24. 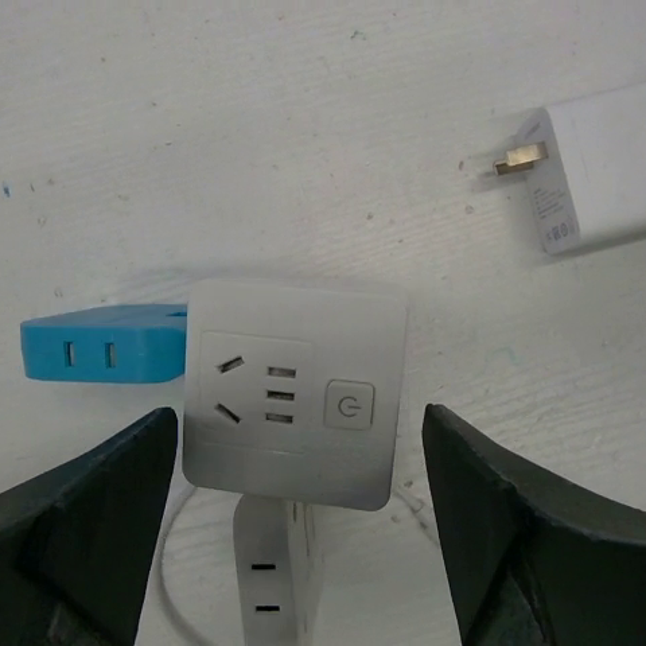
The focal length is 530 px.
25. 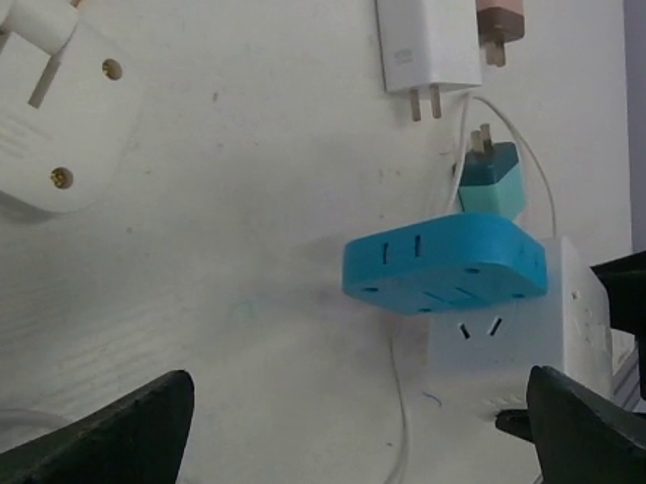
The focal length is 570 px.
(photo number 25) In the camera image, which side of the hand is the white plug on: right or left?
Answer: right
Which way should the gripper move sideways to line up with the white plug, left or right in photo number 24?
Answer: right
